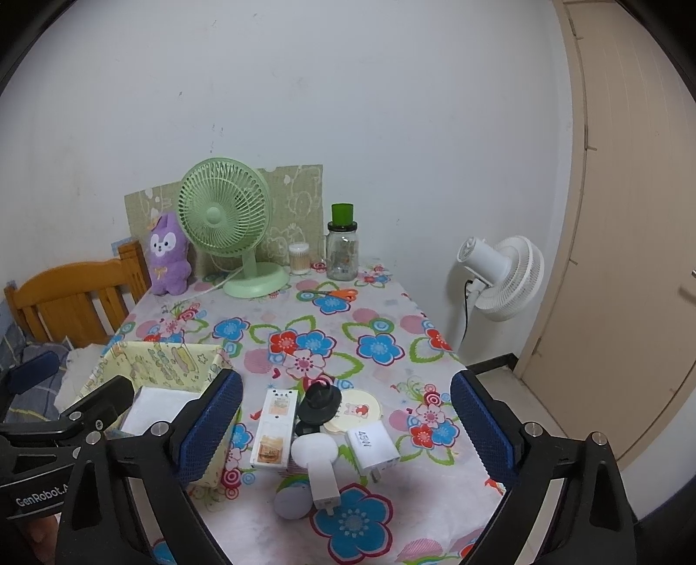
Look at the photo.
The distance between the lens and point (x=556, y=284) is 0.960 m.
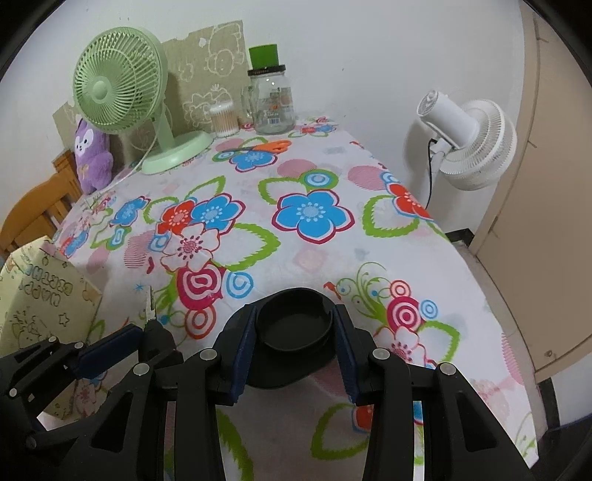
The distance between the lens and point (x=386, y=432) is 0.042 m.
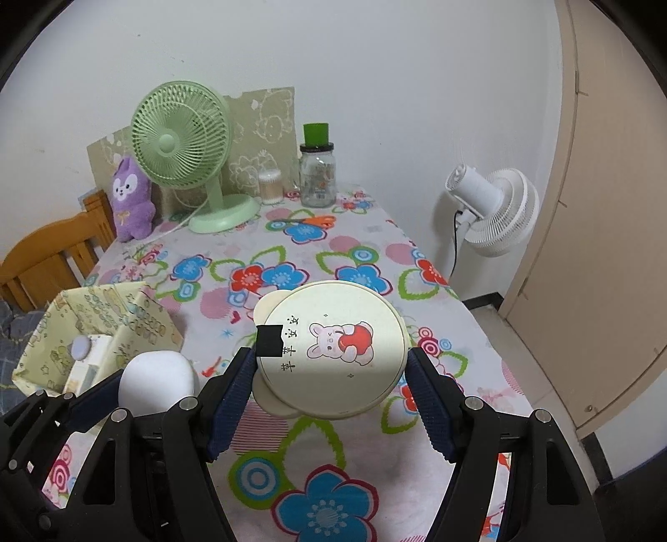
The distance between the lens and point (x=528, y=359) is 0.996 m.
